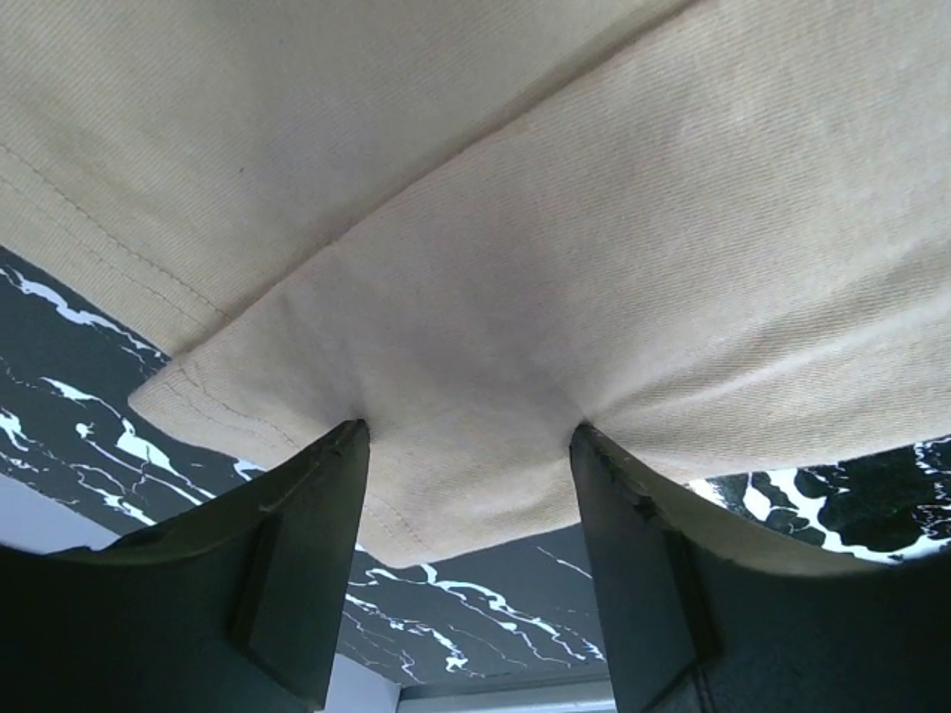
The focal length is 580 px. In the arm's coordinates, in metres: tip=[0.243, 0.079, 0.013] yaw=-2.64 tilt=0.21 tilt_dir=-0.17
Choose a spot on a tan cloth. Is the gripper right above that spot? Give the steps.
Tan cloth: at (691, 259)
Spot straight below the gripper: (472, 427)
Error right in the picture ≈ 0.041 m
Error up in the picture ≈ 0.056 m
Picture right, in the arm's axes = (cos(yaw), sin(yaw)) = (cos(-2.64), sin(-2.64)) = (-0.877, -0.481)
Picture up, in the arm's axes = (-sin(yaw), cos(yaw)) = (0.481, -0.877)
Move = error right × picture right + error up × picture up = 0.041 × (-0.877, -0.481) + 0.056 × (0.481, -0.877) = (-0.009, -0.069) m
Target = tip + move = (0.243, 0.079) + (-0.009, -0.069) = (0.234, 0.010) m
Distance to move = √((-0.009)² + (-0.069)²) = 0.070 m
Lined up (within 0.02 m)? 0.070 ≥ 0.02, so no
